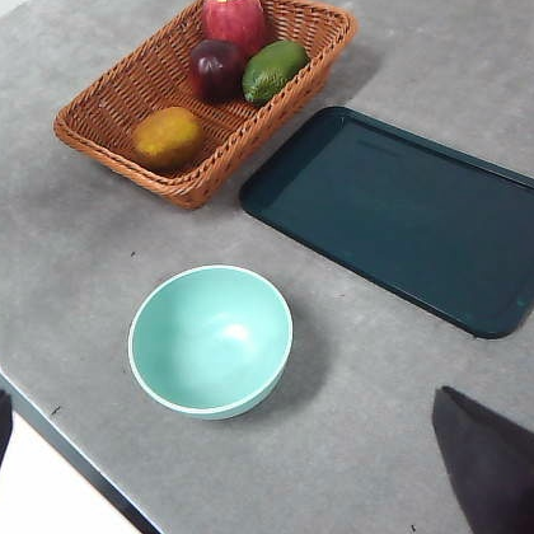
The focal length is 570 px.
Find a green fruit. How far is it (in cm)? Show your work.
Location: (275, 70)
Edge pixels: (244, 95), (297, 43)
Apparent size = sqrt((297 - 244)^2 + (95 - 43)^2) = 74 px
Real size ≈ 7.4 cm
Depth = focal length * real size / apparent size = 570 * 7.4 / 74 = 57.0 cm
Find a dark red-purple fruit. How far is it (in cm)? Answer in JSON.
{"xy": [215, 69], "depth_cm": 58.1}
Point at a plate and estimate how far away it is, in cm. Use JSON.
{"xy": [415, 215], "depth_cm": 50.3}
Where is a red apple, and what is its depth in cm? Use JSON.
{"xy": [237, 18], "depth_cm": 60.3}
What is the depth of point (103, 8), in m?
0.800
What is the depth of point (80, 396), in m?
0.460
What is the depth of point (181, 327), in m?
0.461
